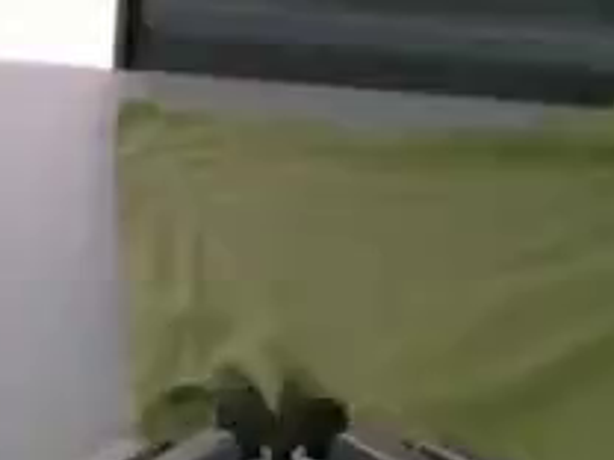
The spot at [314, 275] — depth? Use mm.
409 millimetres

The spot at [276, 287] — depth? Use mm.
392 millimetres

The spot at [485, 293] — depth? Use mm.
413 millimetres

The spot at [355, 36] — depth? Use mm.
1217 millimetres

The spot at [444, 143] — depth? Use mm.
576 millimetres

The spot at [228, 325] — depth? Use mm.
358 millimetres

